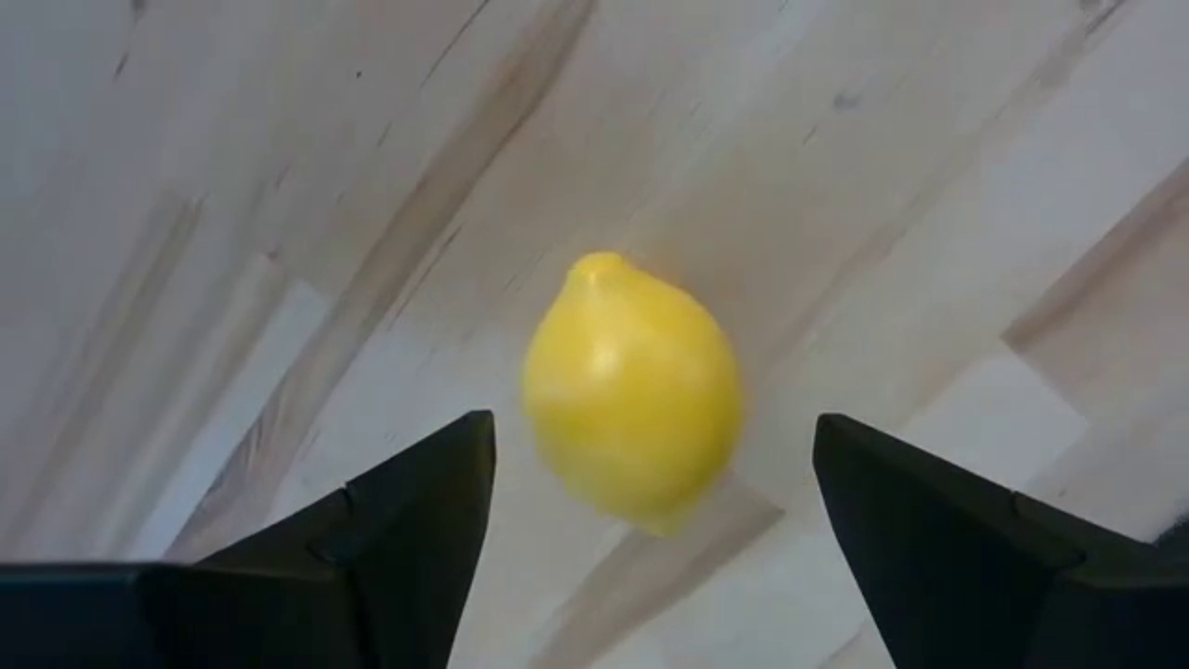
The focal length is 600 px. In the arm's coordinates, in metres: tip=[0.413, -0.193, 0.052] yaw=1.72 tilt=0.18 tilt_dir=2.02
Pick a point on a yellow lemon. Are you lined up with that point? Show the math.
Yellow lemon: pixel (632, 389)
Where the gripper would land: (653, 444)
Error right in the picture ≈ -0.004 m
Error up in the picture ≈ 0.012 m
Picture right, in the arm's axes = (cos(yaw), sin(yaw)) = (cos(1.72), sin(1.72)) = (-0.149, 0.989)
Picture up, in the arm's axes = (-sin(yaw), cos(yaw)) = (-0.989, -0.149)
Move = error right × picture right + error up × picture up = -0.004 × (-0.149, 0.989) + 0.012 × (-0.989, -0.149) = (-0.011, -0.006) m
New position = tip + move = (0.413, -0.193) + (-0.011, -0.006) = (0.402, -0.199) m
Length of the move = √((-0.011)² + (-0.006)²) = 0.013 m
Lined up (within 0.02 m)? 0.013 < 0.02, so yes
